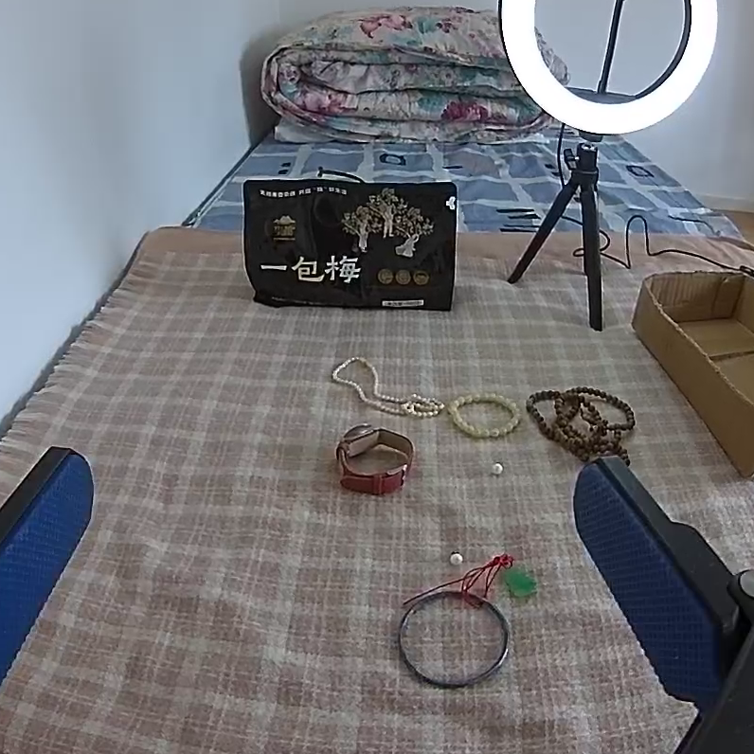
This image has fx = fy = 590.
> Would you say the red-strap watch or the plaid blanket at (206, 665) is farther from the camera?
The red-strap watch
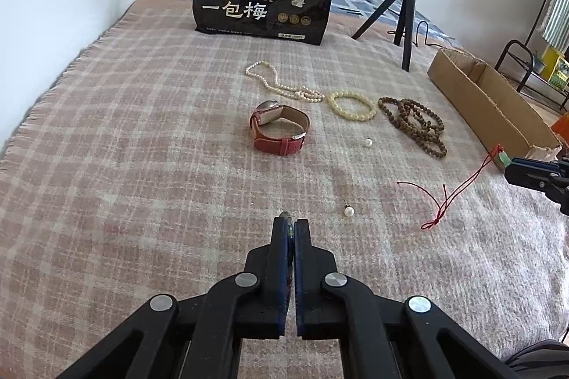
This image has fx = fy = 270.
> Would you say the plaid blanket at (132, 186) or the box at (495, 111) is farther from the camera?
The box
